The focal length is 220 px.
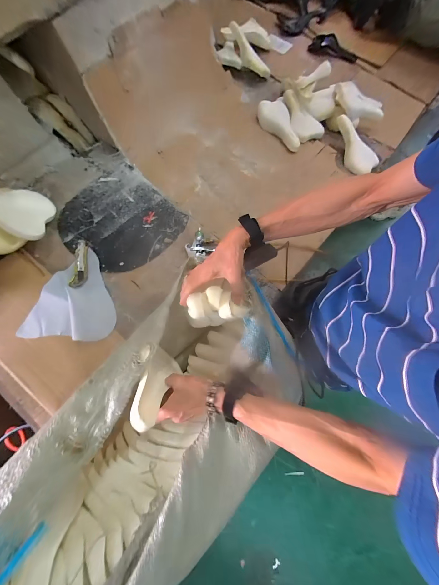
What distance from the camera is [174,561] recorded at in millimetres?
355

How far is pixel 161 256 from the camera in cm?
72.8

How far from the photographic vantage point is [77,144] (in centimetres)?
77.9

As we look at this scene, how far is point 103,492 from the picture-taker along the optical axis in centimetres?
42.9

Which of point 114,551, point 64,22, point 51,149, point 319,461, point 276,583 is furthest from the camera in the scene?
point 276,583

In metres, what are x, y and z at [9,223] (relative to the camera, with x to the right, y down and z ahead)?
(-0.576, -0.190, 0.596)

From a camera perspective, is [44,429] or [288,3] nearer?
[44,429]

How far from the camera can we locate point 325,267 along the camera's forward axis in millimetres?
771

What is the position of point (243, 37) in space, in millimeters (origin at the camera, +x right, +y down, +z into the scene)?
(113, -1220, 1037)

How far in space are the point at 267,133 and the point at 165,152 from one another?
0.42 metres

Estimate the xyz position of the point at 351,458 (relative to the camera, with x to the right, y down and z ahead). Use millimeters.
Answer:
(171, 215, 280)

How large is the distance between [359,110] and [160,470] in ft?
4.74

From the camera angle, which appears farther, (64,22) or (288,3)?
(288,3)

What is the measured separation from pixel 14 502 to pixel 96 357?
288 millimetres

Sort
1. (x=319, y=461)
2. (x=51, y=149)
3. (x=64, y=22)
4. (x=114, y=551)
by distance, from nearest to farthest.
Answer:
(x=319, y=461) → (x=114, y=551) → (x=64, y=22) → (x=51, y=149)

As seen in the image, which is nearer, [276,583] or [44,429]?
[44,429]

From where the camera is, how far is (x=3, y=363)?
60.2cm

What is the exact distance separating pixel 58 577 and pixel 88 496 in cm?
9.6

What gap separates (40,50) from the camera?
1.904 ft

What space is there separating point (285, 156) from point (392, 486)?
3.273 ft

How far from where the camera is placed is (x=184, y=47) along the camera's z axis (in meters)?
0.80

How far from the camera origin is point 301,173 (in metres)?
0.86

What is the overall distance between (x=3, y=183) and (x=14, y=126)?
0.18m
